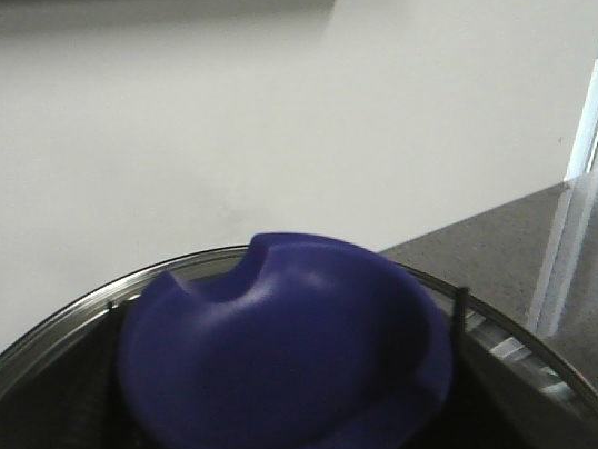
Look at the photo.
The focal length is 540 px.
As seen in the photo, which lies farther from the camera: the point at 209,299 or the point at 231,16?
The point at 231,16

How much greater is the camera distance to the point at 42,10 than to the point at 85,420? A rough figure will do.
240 millimeters

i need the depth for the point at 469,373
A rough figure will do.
83 millimeters

